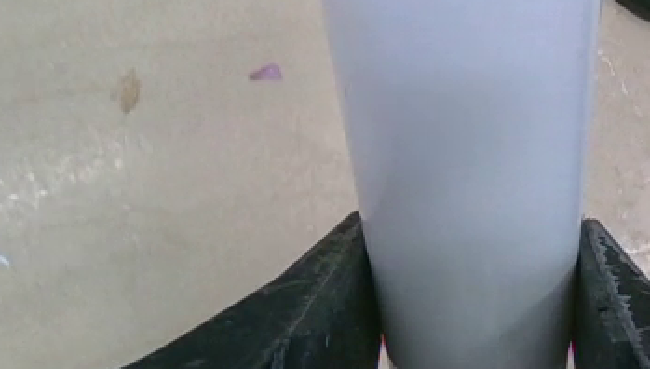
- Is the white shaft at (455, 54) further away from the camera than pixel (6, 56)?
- No
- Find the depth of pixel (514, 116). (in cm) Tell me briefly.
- Pixel (514, 116) sits 9.2 cm from the camera.
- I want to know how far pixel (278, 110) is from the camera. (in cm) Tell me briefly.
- Pixel (278, 110) has a depth from the camera of 29.9 cm.
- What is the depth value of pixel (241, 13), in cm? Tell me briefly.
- The range from the camera to pixel (241, 13) is 29.7 cm.
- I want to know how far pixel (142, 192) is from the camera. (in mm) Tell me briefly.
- In camera coordinates, pixel (142, 192) has a depth of 298 mm.
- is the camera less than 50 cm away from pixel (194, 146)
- Yes
